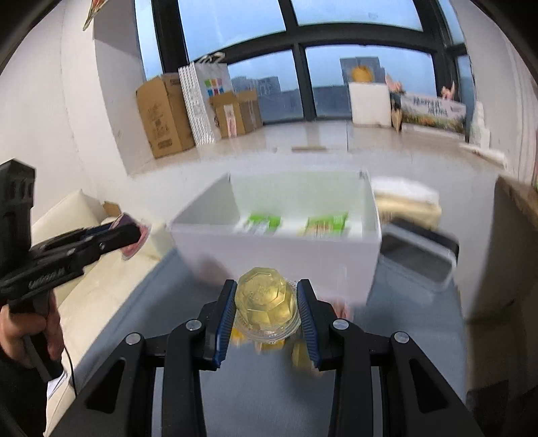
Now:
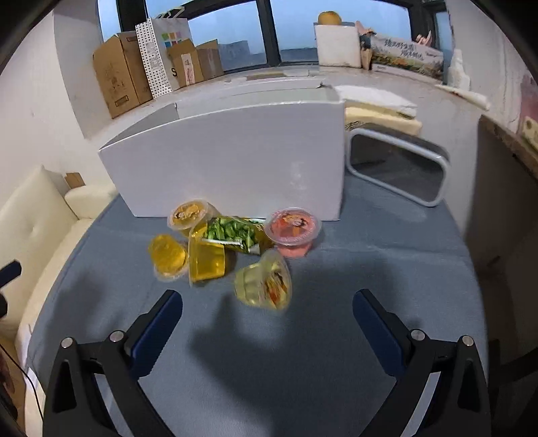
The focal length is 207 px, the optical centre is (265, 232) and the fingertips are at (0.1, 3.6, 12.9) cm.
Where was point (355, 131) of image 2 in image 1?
[386, 230]
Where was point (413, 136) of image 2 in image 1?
[433, 230]
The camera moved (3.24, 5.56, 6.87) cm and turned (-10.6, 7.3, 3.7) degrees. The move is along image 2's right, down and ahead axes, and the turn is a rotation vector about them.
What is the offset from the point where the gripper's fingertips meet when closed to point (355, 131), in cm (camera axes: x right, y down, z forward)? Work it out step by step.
In image 1: (386, 230)
Lens distortion: too large to triangulate
Estimated depth ≈ 21.1 cm
Right of the camera ≈ 10.9 cm
Down from the camera ≈ -12.1 cm
From the fingertips = (right, down, depth) - fingertips = (10.9, -12.1, 21.1) - (0.1, 3.6, 12.9) = (10.8, -15.7, 8.2) cm
Would the fingertips close on that exact spot? no
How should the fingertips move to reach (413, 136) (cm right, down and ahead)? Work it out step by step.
In image 1: (433, 230)
Lens distortion: too large to triangulate
Estimated depth ≈ 18.7 cm
Right of the camera ≈ 18.5 cm
Down from the camera ≈ -12.0 cm
From the fingertips = (right, down, depth) - fingertips = (18.5, -12.0, 18.7) - (0.1, 3.6, 12.9) = (18.4, -15.6, 5.8) cm
Would the fingertips close on that exact spot? no
